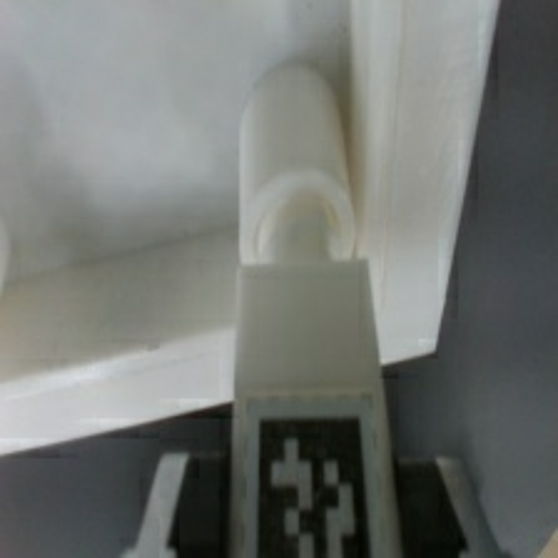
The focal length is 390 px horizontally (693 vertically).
Determine whether the held leg at (305, 374) is located at a distance greater than 6.6 inches from the camera. (yes/no)
No
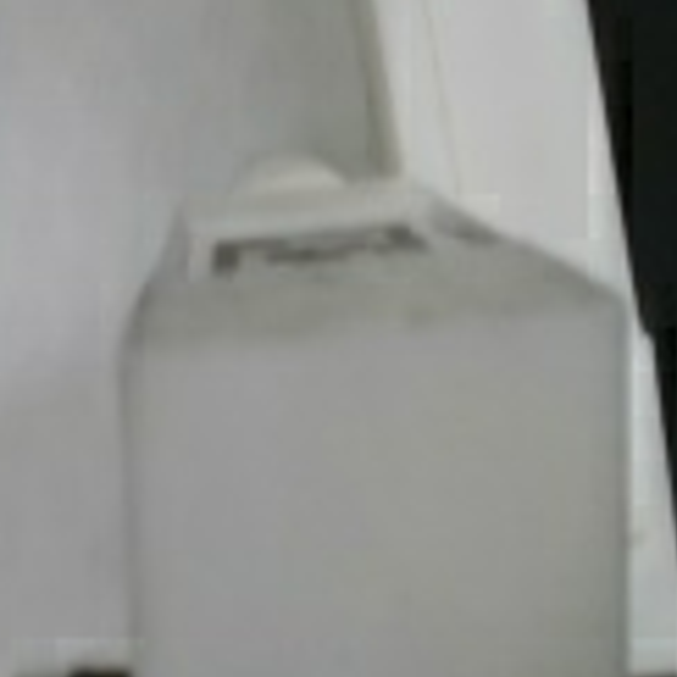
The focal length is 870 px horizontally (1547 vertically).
Determine whether the surface at (657, 285) is located at a distance greater than 3 inches from the camera. (yes/no)
Yes
